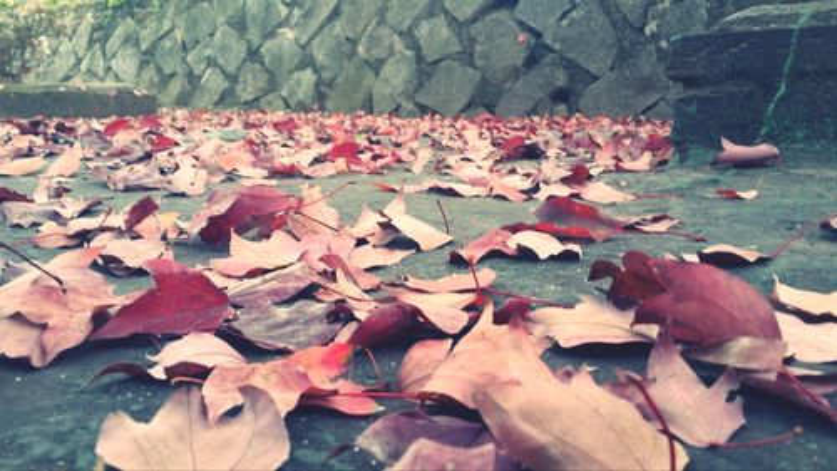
Quick one: depth of the fallen leaf at (171,305), in cm? Return JSON.
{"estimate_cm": 58.3}

Compute the norm of the vector from the fallen leaf at (171,305) to the brown dry leaf at (590,324). (Unit: cm) Return JSON.
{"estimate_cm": 20.1}

which one is more distant the leaf stem at (760,441) or the brown dry leaf at (590,324)
Return JSON.
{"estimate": "brown dry leaf"}

